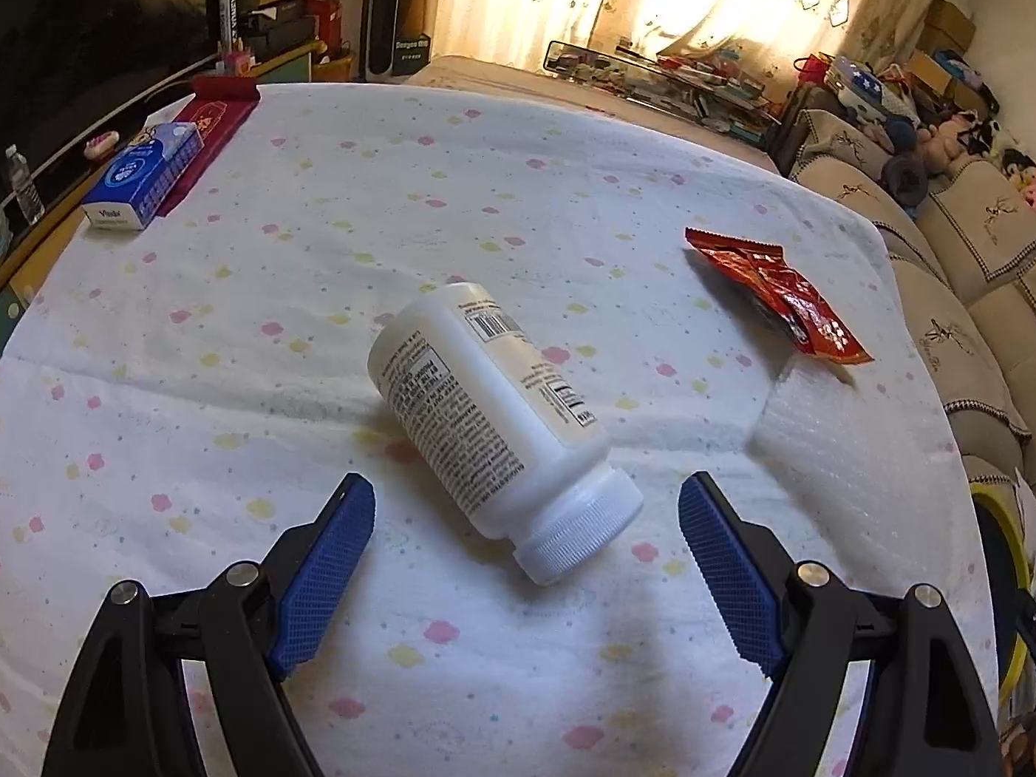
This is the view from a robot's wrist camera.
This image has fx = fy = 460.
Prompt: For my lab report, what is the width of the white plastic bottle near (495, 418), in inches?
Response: 1.8 inches

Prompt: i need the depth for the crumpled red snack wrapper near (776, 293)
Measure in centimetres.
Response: 21.5 centimetres

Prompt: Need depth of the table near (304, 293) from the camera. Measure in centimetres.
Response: 18.3 centimetres

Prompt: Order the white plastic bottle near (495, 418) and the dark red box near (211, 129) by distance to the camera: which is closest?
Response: The white plastic bottle

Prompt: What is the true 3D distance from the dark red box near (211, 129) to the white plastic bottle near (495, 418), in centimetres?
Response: 29.8 centimetres

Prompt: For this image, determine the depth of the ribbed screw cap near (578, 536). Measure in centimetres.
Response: 10.6 centimetres

